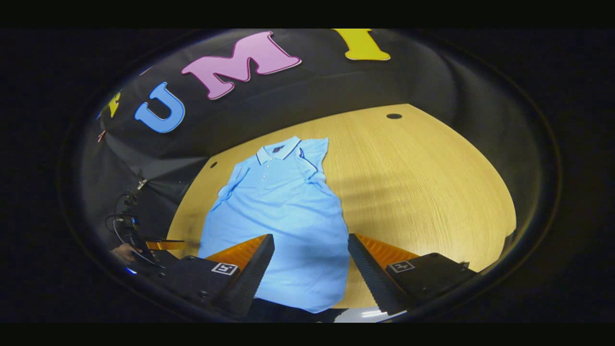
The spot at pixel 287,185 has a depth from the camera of 39.1 centimeters.
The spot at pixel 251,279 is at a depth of 7.2 centimeters.
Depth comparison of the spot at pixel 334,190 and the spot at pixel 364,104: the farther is the spot at pixel 364,104.
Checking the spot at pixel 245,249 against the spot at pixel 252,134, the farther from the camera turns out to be the spot at pixel 252,134.
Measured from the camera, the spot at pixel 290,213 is 33.2 centimeters away.
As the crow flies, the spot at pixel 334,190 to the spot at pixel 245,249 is 26.0 centimeters.
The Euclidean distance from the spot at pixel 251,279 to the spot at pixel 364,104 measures 71.4 centimeters.
